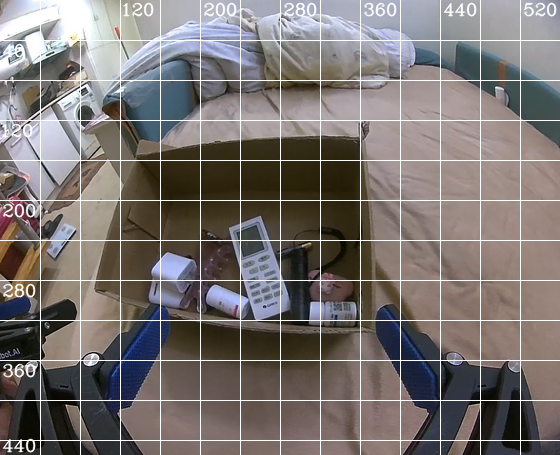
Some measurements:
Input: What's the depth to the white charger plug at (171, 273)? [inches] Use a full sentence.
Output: By my estimate, the white charger plug at (171, 273) is 10.4 inches from the camera.
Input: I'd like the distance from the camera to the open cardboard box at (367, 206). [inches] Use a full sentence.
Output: The estimated depth of the open cardboard box at (367, 206) from the camera is 8.0 inches.
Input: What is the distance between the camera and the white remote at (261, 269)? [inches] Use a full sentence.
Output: The distance from the camera to the white remote at (261, 269) comes out to 10.8 inches.
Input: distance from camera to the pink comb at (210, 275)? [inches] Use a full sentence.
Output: The pink comb at (210, 275) sits 11.3 inches from the camera.
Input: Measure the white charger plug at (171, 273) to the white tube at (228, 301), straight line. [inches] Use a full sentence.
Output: The estimated distance from the white tube at (228, 301) to the white charger plug at (171, 273) is 2.9 inches.
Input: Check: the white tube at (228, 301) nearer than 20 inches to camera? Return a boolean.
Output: True
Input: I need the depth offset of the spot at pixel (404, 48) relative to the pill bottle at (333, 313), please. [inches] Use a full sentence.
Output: With the pill bottle at (333, 313) set to zero depth, the spot at pixel (404, 48) sits at 27.8 inches.
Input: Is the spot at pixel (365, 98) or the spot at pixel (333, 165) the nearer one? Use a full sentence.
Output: Looking at the spot at pixel (365, 98) and the spot at pixel (333, 165), the camera sits closer to the spot at pixel (333, 165).
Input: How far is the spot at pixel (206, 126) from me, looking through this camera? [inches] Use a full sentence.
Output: In this image, the depth of the spot at pixel (206, 126) is roughly 26.2 inches.
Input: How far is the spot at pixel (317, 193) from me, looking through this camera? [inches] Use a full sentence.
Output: Along the camera's viewing axis, the spot at pixel (317, 193) is 12.8 inches out.
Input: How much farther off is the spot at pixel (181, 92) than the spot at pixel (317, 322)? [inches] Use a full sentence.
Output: The offset in depth of the spot at pixel (181, 92) relative to the spot at pixel (317, 322) is 20.3 inches.
